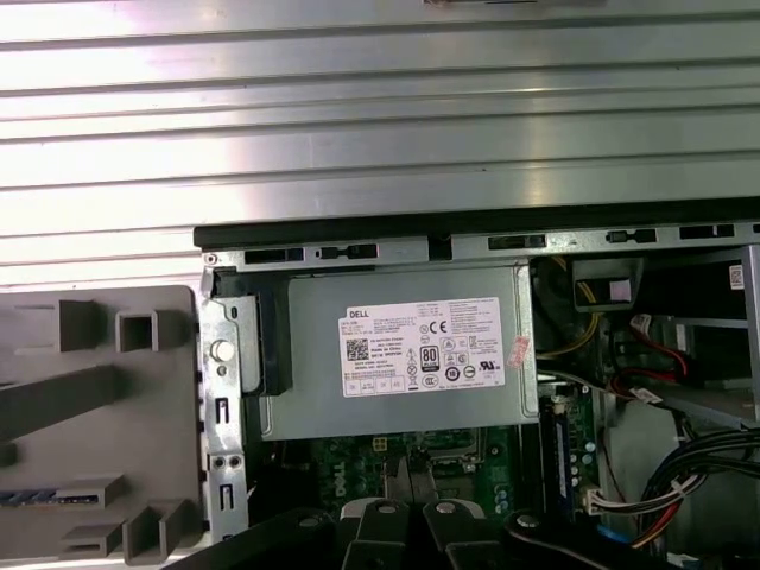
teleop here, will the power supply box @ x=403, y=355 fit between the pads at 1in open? nope
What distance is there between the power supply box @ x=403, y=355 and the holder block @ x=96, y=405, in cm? roughly 26.2cm
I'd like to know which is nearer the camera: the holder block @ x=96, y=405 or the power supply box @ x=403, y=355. the power supply box
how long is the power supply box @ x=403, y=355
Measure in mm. roughly 114mm
